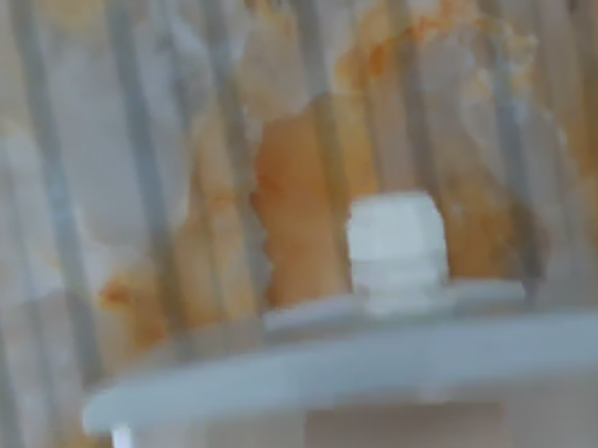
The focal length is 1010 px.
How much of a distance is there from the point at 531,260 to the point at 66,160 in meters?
0.208

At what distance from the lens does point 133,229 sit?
1.490ft

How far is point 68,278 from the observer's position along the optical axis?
0.458 meters

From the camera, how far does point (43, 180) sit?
0.455 meters

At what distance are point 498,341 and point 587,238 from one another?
0.653 feet

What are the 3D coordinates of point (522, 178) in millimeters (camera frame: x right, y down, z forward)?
(99, -20, 439)

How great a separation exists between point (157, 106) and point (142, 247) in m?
0.062

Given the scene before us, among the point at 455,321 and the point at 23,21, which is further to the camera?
the point at 23,21

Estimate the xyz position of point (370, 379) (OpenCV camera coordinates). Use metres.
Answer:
(0.018, 0.040, 0.258)

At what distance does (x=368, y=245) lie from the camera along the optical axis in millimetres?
282

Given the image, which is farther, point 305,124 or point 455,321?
point 305,124

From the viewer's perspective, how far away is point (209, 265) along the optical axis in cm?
45.3

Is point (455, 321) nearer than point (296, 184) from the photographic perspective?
Yes

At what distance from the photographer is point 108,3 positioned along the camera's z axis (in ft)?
1.469

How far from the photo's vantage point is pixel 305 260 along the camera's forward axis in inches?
17.69

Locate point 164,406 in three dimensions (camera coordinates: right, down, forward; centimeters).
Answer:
(-3.4, 4.7, 26.6)

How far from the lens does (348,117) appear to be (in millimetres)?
443

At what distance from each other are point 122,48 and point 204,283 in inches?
4.23

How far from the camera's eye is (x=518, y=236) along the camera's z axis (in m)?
0.441

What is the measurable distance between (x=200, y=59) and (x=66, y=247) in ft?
0.331

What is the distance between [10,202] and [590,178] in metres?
0.254
